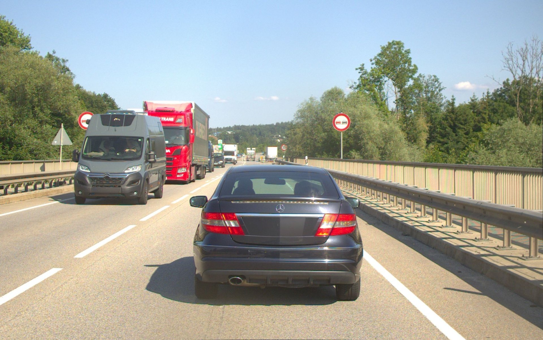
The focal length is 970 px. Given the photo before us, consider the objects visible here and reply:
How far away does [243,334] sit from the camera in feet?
27.3

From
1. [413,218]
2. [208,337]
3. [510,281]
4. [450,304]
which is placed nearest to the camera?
[208,337]

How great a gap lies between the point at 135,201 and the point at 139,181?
1.83 m

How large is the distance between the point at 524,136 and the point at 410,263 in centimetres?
5991

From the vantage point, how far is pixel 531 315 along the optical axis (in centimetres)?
931

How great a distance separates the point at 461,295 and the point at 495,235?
14.9 feet

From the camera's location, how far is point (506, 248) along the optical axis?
13482 millimetres

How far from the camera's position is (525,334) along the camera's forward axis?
8273 millimetres

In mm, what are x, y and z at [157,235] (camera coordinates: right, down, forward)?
(-2050, 1245, 17699)

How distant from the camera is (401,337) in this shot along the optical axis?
26.3 feet

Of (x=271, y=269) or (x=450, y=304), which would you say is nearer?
(x=271, y=269)

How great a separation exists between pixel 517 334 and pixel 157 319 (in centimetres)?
321

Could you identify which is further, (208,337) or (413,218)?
(413,218)

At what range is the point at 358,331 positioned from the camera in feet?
27.4

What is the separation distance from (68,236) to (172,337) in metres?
9.67

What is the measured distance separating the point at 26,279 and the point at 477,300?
522 centimetres

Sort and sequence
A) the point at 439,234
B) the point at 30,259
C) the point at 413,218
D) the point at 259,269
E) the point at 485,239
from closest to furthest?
the point at 259,269 → the point at 30,259 → the point at 485,239 → the point at 439,234 → the point at 413,218

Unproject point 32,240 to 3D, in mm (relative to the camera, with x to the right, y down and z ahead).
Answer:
(-4008, 1239, 16389)

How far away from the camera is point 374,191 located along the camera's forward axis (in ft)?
101

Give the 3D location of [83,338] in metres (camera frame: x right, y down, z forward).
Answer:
(-1.54, 1.40, 7.99)

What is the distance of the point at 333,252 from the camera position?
871 cm

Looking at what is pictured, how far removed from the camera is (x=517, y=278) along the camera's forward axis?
10.9 metres

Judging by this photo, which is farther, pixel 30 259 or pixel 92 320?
pixel 30 259
